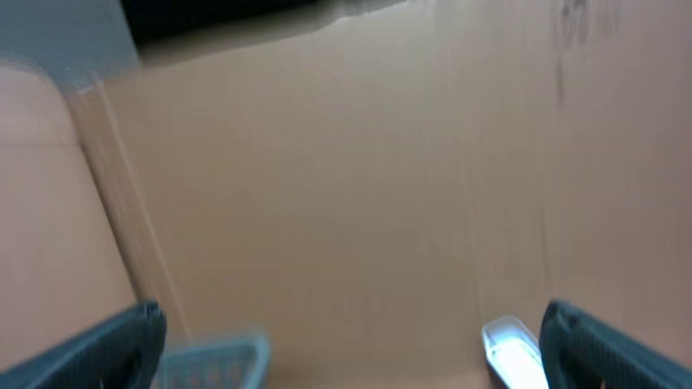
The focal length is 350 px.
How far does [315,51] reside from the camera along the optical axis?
62.9cm

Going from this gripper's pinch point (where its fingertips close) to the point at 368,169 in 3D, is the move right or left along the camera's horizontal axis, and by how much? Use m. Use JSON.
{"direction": "right", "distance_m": 0.041}

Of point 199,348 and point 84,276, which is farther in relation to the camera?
point 84,276

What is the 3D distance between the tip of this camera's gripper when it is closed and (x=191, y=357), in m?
0.587

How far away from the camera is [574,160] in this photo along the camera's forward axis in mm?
647

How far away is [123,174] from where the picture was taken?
0.712 meters

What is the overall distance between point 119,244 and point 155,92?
34.1 cm

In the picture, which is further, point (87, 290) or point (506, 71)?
point (87, 290)

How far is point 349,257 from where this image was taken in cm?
72.3

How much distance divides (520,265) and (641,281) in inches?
9.85

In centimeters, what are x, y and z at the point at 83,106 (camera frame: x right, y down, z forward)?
(-51.5, -17.4, 67.9)

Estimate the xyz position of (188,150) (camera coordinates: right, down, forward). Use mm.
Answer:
(-313, -88, 691)

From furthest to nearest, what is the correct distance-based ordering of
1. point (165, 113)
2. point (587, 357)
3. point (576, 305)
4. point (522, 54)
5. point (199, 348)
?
point (576, 305), point (165, 113), point (522, 54), point (199, 348), point (587, 357)

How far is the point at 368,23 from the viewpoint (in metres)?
0.611

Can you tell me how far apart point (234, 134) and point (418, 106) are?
1.161ft

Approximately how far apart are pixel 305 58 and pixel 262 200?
284 mm

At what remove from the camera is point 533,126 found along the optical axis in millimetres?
635

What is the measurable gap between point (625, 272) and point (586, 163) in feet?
0.826

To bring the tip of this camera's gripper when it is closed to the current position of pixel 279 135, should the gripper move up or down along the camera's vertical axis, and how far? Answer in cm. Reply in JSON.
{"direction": "up", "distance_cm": 14.8}

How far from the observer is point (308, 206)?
2.304ft

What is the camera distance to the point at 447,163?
663mm

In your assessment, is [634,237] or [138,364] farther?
[634,237]

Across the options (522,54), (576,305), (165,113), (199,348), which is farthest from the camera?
(576,305)

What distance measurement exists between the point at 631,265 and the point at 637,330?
0.148 m

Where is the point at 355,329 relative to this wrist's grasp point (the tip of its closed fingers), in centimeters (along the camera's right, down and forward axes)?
(1.8, 25.8, 67.1)

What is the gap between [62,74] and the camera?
2.170 feet

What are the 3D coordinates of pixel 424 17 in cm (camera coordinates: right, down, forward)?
(13.3, -30.6, 60.2)
